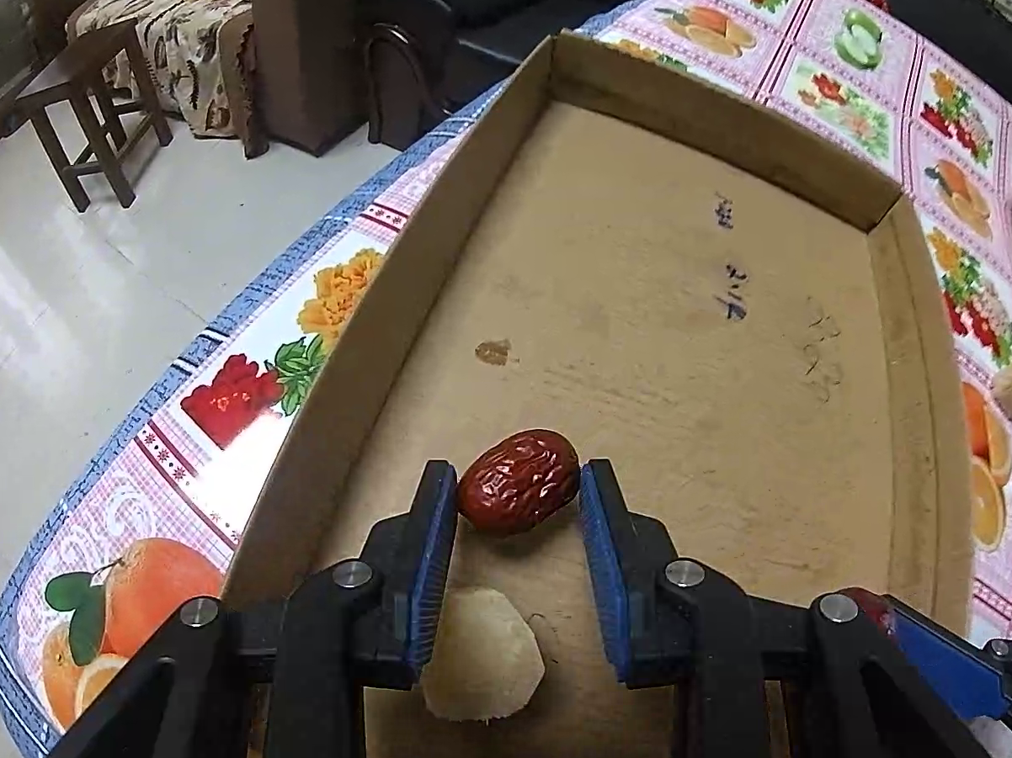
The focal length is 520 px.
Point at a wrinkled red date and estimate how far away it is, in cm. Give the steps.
Pixel: (525, 474)
Edge pixels: (468, 519), (570, 444)
Size in the image = sqrt((570 - 468)**2 + (519 - 444)**2) = 127 px
Actual size ~ 3.1 cm
Distance from the camera = focal length * actual size / size in the image = 520 * 3.1 / 127 = 12.7 cm
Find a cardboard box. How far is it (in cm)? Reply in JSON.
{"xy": [708, 293], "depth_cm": 19.1}
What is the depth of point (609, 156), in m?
0.226
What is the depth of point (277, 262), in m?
0.186
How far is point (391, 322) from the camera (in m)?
0.147
